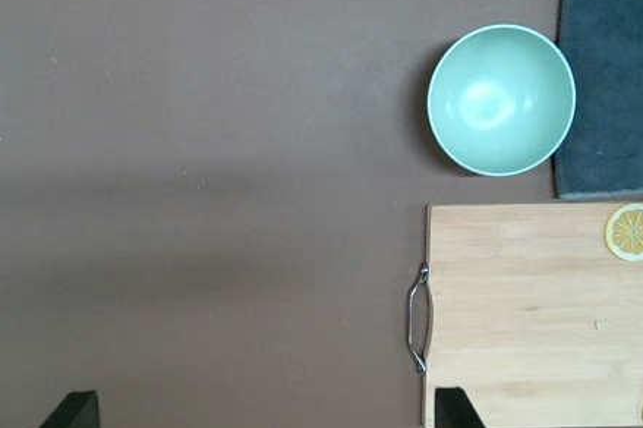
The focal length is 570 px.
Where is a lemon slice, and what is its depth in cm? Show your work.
Pixel: (633, 226)
Endpoints: (634, 204), (634, 260)
Span in the image = 260 - 204 = 56 px
Actual span ≈ 5.6 cm
Depth = focal length · actual span / span in the image = 570 · 5.6 / 56 = 57.0 cm
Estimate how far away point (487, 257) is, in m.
0.561
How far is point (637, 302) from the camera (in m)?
0.571
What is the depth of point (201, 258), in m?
0.567
